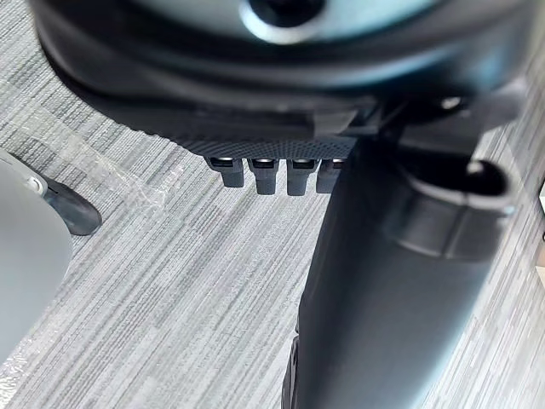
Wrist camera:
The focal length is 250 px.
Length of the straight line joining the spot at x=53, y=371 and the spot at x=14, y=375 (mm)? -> I get 61mm.
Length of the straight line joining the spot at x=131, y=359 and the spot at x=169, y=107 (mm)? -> I get 668mm.
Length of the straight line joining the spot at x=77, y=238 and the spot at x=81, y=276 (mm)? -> I get 75mm.
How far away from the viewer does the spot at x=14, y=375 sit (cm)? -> The depth is 45.1cm.
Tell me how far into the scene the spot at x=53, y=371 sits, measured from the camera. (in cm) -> About 48.1cm.
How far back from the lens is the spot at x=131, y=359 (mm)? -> I'd say 545mm.
